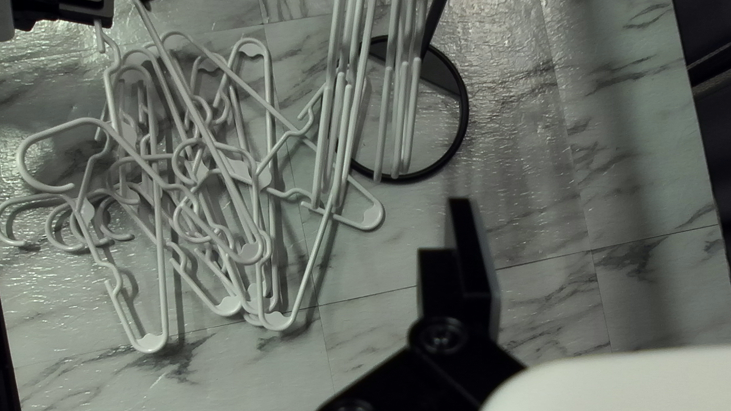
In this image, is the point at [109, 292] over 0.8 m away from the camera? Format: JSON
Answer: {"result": false}
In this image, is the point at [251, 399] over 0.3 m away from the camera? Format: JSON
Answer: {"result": true}
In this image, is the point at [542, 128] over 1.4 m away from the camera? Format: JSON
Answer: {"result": false}
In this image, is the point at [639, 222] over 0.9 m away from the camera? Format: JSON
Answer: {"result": false}
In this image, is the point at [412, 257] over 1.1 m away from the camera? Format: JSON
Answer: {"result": false}
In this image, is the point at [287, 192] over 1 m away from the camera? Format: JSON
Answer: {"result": false}
